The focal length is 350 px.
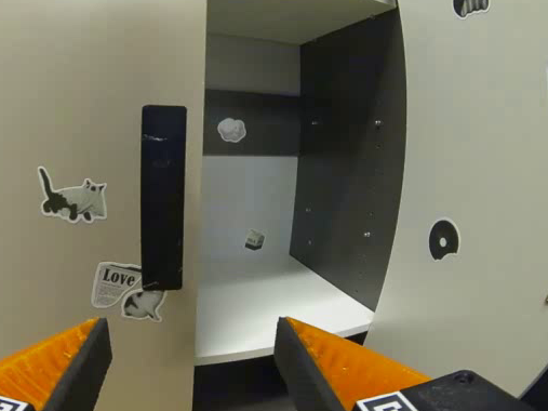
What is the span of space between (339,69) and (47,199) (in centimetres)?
41.3

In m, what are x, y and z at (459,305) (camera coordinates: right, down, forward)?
(0.191, 0.114, 0.298)

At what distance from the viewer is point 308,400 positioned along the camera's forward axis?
10.1cm

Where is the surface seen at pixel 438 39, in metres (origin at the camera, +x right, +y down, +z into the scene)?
(0.177, -0.177, 0.283)

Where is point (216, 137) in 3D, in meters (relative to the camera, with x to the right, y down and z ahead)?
(-0.086, -0.117, 0.513)

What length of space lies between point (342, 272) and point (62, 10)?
0.490 meters

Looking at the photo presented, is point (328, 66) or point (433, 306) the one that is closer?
point (433, 306)

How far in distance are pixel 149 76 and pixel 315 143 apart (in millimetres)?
353

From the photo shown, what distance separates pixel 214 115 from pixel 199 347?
1.213ft

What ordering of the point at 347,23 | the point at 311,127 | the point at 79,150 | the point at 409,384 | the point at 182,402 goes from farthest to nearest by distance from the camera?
the point at 311,127
the point at 347,23
the point at 182,402
the point at 79,150
the point at 409,384

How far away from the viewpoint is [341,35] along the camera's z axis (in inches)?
16.78

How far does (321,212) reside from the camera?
0.539m

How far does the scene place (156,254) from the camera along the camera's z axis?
0.217 meters

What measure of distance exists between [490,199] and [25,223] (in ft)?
1.239

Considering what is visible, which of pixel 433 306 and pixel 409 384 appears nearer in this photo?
pixel 409 384

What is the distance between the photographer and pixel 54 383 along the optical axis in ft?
0.261

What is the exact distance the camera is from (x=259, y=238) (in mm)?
600

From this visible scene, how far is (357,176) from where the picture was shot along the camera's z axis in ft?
1.486

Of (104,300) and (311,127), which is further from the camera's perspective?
(311,127)

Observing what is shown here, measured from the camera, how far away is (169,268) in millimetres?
224

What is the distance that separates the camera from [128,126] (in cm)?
21.7

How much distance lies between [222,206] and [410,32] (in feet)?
1.306

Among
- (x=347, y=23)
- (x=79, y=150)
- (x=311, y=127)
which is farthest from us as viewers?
(x=311, y=127)
